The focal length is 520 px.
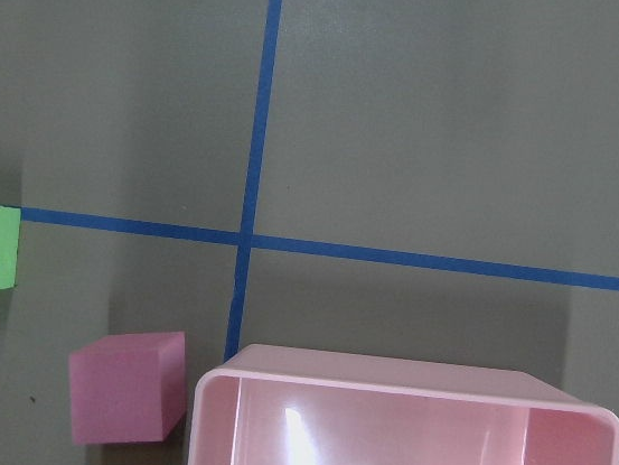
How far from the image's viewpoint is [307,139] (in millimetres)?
400

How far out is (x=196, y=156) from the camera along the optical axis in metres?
0.402

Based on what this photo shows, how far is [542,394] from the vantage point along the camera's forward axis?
0.321 meters

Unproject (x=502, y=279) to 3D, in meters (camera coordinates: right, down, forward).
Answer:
(0.150, 0.037, 0.400)

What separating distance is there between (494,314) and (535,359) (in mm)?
48

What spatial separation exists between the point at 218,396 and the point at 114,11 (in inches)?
11.76

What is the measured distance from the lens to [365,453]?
0.404m

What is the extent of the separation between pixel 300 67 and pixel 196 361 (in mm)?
242

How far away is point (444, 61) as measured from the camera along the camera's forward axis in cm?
39.5

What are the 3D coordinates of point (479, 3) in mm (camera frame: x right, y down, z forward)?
(132, -178, 394)

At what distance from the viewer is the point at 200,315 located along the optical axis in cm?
40.6

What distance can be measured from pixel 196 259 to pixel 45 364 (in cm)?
14.4

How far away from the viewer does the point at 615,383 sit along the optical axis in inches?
15.76

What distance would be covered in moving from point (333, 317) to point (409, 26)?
0.234 meters

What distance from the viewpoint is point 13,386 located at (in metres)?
0.411

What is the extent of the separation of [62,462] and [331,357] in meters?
0.230

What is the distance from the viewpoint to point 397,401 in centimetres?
40.2

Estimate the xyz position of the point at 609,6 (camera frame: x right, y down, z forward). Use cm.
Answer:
(23.4, -17.7, 39.2)
